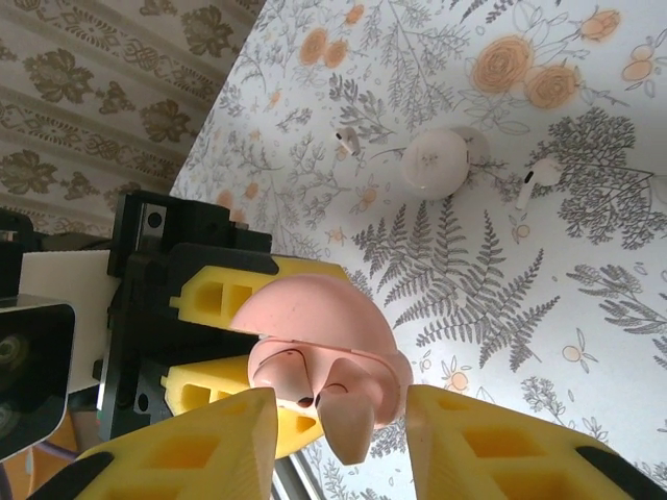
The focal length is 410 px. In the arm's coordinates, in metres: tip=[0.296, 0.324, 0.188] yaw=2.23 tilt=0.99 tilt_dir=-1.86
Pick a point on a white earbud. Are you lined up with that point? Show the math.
White earbud: pixel (545, 172)
Where the gripper would land if lowered straight down: (366, 402)
Gap right in the picture ~ 0.019 m
Gap up in the picture ~ 0.114 m
Picture right, in the arm's axes = (cos(yaw), sin(yaw)) = (cos(2.23), sin(2.23)) = (-0.612, 0.790)
Picture up, in the arm's axes = (-sin(yaw), cos(yaw)) = (-0.790, -0.612)
Move = gap right * picture right + gap up * picture up = 0.019 * (-0.612, 0.790) + 0.114 * (-0.790, -0.612) = (-0.102, -0.055) m
Target = tip + move = (0.296, 0.324) + (-0.102, -0.055) = (0.194, 0.269) m
Length of the move = sqrt((-0.102)**2 + (-0.055)**2) = 0.116 m
Lined up (within 0.02 m)? 0.116 >= 0.02, so no
